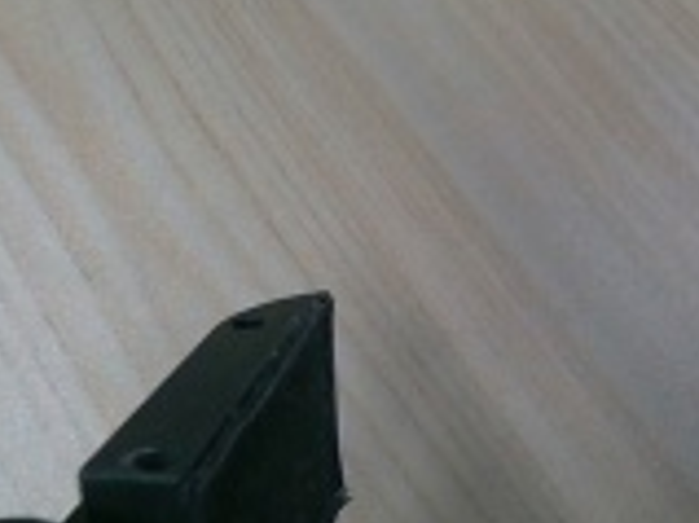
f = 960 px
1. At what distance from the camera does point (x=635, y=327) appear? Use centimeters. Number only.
12.3
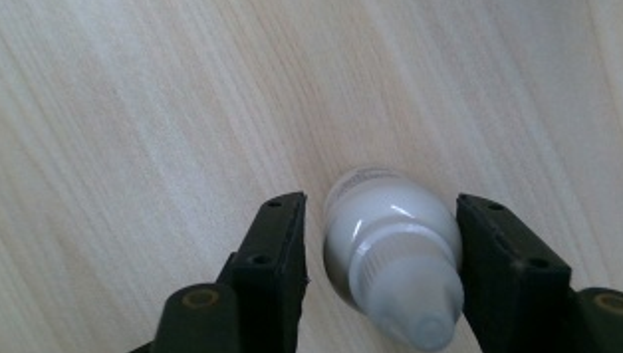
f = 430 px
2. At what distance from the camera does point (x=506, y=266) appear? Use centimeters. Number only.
7.3
